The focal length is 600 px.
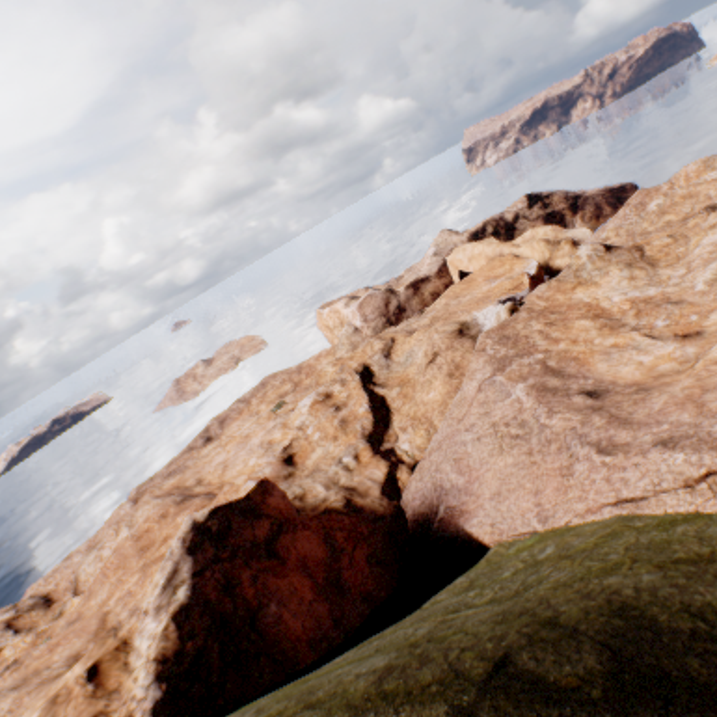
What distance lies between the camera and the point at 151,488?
2130 inches

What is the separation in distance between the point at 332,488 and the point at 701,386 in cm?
2300

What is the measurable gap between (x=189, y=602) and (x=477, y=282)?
50.7m

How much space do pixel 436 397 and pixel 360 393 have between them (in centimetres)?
826

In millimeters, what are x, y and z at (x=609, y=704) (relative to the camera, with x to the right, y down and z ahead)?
(4275, 5769, 10294)

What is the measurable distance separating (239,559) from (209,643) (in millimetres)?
5265

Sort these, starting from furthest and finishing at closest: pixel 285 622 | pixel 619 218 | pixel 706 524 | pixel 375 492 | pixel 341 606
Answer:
pixel 619 218 → pixel 375 492 → pixel 341 606 → pixel 285 622 → pixel 706 524

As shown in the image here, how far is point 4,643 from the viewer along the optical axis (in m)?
39.8

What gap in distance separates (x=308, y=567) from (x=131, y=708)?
10299mm

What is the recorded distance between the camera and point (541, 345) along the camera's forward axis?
119 feet

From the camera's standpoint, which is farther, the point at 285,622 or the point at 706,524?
the point at 285,622

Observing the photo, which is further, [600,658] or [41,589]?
[41,589]

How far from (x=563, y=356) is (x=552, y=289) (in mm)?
12465

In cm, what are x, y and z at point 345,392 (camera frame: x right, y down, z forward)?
(-87, 264, 5161)

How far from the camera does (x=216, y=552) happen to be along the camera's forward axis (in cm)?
2331

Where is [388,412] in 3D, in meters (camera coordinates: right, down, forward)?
(2.51, 3.98, 46.65)

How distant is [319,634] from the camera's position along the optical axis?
22102mm

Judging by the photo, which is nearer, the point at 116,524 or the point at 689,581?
the point at 689,581

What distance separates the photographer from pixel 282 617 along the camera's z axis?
856 inches

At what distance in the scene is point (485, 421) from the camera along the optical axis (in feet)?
110

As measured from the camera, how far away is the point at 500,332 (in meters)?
40.4

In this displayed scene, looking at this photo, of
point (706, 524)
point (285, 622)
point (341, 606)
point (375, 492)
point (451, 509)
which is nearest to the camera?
point (706, 524)

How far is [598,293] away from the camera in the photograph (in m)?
40.1
